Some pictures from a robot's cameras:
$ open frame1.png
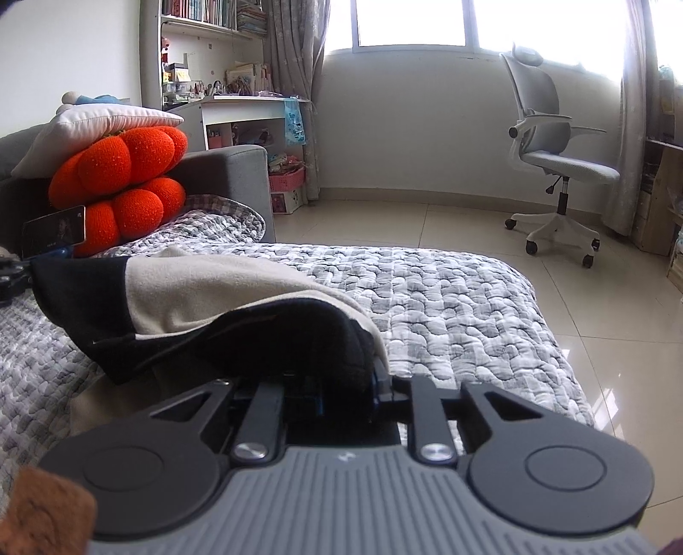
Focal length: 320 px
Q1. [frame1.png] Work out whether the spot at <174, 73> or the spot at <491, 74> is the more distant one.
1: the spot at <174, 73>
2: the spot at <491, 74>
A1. 2: the spot at <491, 74>

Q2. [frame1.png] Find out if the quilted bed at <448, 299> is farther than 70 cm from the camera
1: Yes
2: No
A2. 2: No

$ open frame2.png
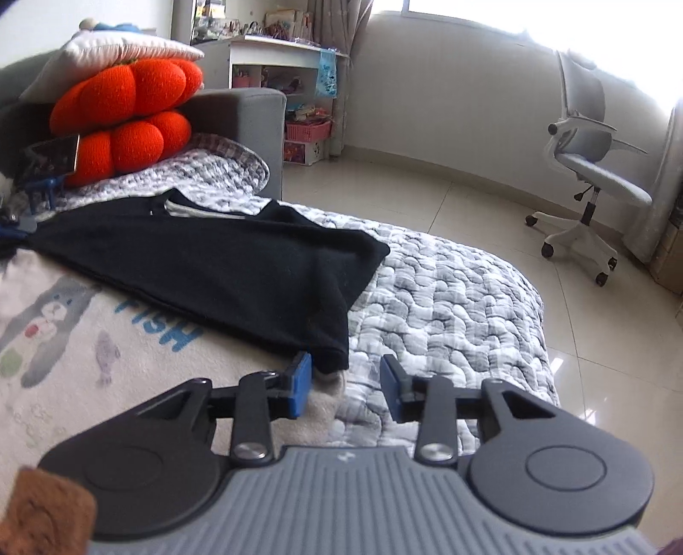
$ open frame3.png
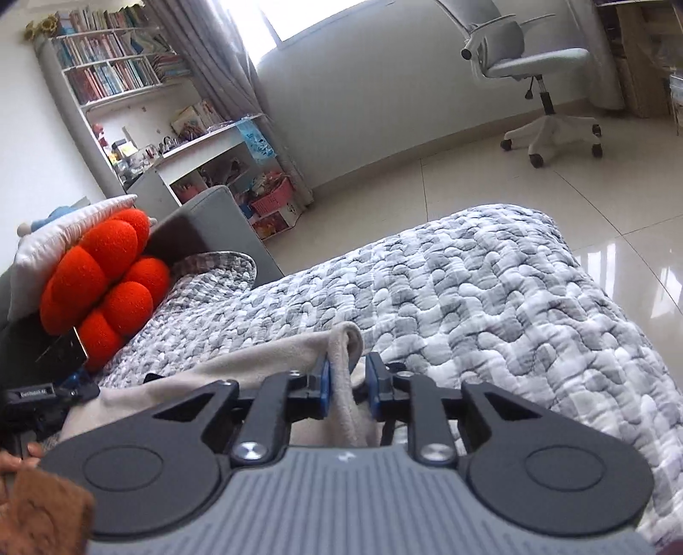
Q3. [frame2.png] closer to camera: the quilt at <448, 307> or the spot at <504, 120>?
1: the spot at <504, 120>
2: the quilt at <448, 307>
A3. 2: the quilt at <448, 307>

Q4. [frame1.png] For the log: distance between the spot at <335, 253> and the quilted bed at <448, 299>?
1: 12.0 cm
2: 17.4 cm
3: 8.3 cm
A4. 2: 17.4 cm

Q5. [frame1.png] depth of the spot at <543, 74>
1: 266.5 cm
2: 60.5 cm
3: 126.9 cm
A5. 3: 126.9 cm

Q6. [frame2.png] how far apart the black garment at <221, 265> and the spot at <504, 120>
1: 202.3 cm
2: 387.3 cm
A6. 1: 202.3 cm

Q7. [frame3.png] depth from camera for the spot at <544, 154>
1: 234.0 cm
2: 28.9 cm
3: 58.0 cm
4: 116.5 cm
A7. 4: 116.5 cm

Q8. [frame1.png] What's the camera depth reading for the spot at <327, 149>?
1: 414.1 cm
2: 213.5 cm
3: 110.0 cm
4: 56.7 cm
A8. 2: 213.5 cm

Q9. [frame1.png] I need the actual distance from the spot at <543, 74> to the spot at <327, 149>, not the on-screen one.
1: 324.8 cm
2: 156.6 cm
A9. 2: 156.6 cm

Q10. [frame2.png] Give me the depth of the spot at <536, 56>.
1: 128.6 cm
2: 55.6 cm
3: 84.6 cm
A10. 1: 128.6 cm

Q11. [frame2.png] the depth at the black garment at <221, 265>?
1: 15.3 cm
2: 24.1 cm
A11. 2: 24.1 cm

